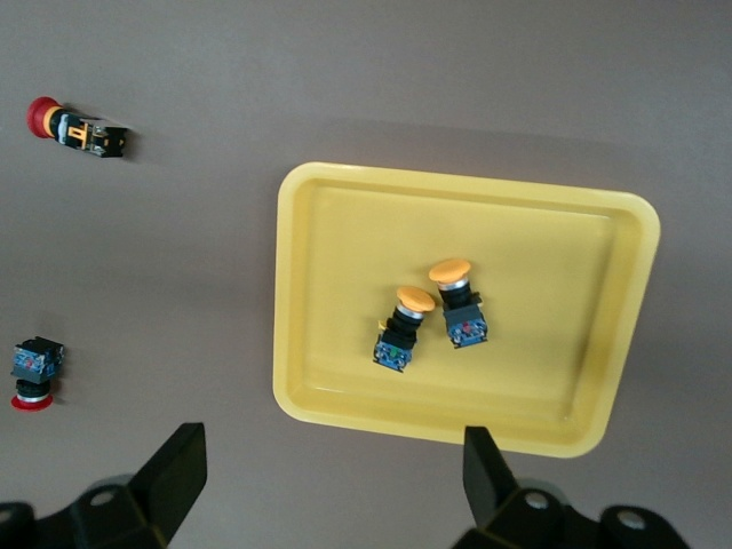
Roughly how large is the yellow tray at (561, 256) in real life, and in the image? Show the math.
Real size ~ 33.0 cm
Edge pixels: (276, 291), (633, 328)
Size in pixels = sqrt((633 - 276)**2 + (328 - 291)**2) = 359 px
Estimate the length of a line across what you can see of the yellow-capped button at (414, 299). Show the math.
Real size ~ 3.7 cm
Edge pixels: (397, 290), (432, 308)
Size in pixels = sqrt((432 - 397)**2 + (308 - 290)**2) = 39 px
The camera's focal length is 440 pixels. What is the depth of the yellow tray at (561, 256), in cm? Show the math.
Depth = focal length * real size / size in pixels = 440 * 33.0 / 359 = 40.4 cm
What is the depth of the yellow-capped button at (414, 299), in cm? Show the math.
Depth = focal length * real size / size in pixels = 440 * 3.7 / 39 = 41.7 cm
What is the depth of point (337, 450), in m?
0.502
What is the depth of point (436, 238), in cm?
42.4
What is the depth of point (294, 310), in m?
0.443
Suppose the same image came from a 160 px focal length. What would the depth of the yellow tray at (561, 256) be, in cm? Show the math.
Depth = focal length * real size / size in pixels = 160 * 33.0 / 359 = 14.7 cm
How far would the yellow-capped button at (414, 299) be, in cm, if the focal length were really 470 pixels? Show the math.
Depth = focal length * real size / size in pixels = 470 * 3.7 / 39 = 44.6 cm
